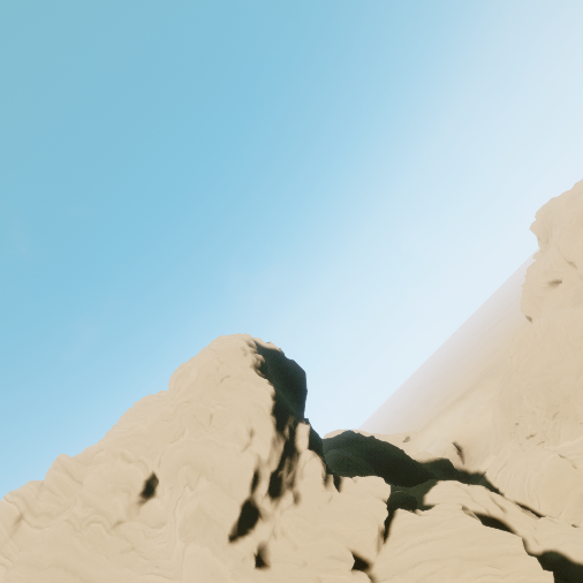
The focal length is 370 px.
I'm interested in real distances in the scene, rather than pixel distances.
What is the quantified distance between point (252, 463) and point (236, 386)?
6394 mm

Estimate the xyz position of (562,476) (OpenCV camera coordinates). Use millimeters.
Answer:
(26926, 18766, 37089)

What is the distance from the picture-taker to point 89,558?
25.8 metres

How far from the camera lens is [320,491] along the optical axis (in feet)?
86.6

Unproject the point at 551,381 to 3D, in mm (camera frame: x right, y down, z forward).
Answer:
(43467, 15793, 63699)

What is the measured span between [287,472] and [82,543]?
17326 millimetres

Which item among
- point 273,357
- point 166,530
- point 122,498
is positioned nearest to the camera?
point 166,530

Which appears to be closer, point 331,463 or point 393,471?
point 331,463

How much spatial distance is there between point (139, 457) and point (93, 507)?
16.8 feet

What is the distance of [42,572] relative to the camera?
83.6ft

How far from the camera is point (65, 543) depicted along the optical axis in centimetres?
2685

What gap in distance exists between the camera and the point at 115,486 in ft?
93.9

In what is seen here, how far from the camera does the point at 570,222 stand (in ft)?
252

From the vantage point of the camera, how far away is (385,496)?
26.0 metres

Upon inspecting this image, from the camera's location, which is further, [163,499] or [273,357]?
[273,357]

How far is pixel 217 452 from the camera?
26218 mm

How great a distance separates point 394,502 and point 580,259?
66.1 metres

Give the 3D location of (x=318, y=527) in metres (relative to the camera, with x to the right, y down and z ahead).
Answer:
(1.79, 16.41, 24.38)

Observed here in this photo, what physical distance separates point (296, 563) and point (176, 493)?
31.9 ft

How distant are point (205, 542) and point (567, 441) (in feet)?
205

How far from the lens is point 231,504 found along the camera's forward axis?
78.5 feet

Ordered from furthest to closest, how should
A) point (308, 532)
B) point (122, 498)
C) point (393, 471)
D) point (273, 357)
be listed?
point (393, 471) → point (273, 357) → point (122, 498) → point (308, 532)

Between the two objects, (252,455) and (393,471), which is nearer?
(252,455)
